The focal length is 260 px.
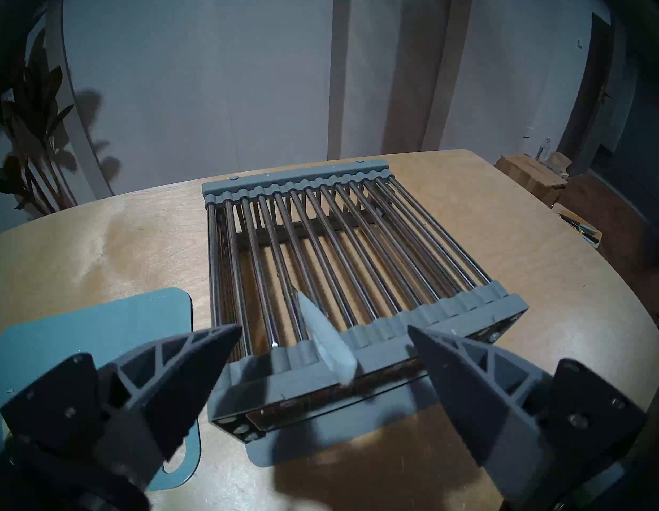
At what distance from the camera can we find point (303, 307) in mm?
166

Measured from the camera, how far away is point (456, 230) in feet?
1.203

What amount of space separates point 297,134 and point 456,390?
1484mm

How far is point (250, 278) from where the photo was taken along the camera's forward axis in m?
0.287

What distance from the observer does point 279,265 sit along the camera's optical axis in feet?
0.635

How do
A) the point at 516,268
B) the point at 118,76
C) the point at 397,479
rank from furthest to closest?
the point at 118,76
the point at 516,268
the point at 397,479

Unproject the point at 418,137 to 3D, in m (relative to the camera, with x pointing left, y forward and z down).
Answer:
(-0.651, 1.824, -0.857)

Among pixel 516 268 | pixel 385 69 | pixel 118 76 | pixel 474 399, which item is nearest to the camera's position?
pixel 474 399

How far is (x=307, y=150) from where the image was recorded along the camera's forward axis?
1.444 meters

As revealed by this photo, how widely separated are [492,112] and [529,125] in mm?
564

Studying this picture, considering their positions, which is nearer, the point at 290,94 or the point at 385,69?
the point at 290,94

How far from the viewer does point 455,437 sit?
184 millimetres

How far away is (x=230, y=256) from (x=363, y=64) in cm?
163.1

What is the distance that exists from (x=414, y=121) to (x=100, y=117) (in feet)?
6.254

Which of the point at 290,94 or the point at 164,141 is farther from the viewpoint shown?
the point at 164,141

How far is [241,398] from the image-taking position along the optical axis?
0.393 ft

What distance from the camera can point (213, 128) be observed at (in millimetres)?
1341

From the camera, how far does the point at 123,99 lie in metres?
1.078

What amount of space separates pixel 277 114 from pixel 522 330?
137.5 centimetres

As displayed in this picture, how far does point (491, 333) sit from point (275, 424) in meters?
0.175

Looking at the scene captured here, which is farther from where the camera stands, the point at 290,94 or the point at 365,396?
the point at 290,94

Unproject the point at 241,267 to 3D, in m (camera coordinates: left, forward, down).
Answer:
(0.102, 0.297, 0.014)

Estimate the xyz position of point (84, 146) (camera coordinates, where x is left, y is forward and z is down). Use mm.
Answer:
(1258, 1073, -564)
